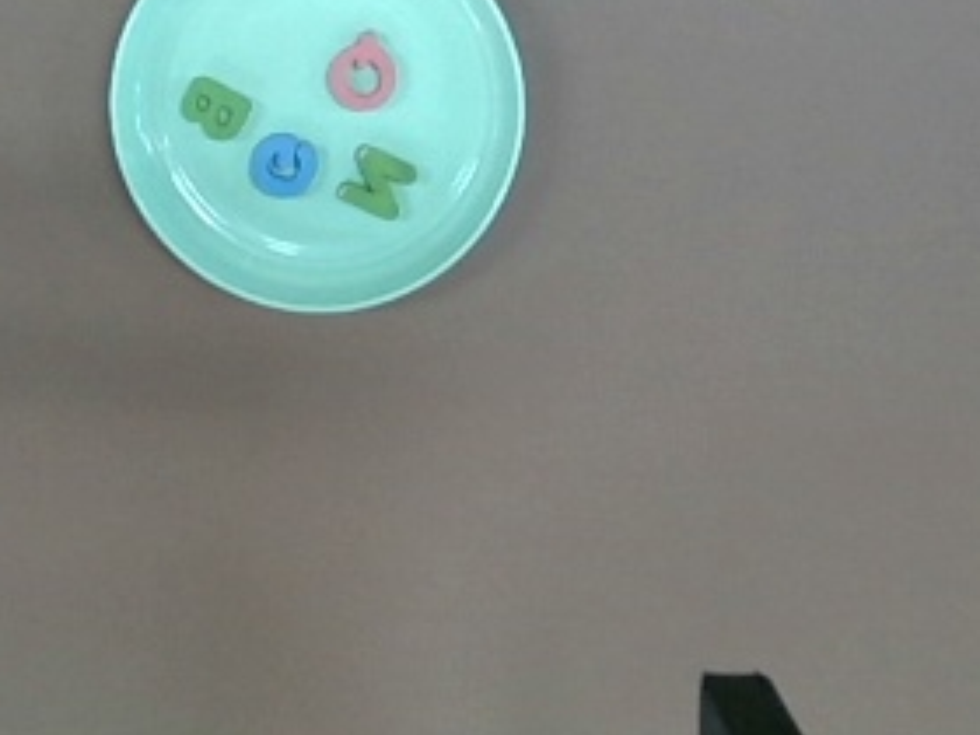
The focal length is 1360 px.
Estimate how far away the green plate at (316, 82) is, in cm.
65.2
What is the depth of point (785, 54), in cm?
66.0
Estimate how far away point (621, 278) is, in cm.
68.4
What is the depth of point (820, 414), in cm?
69.5
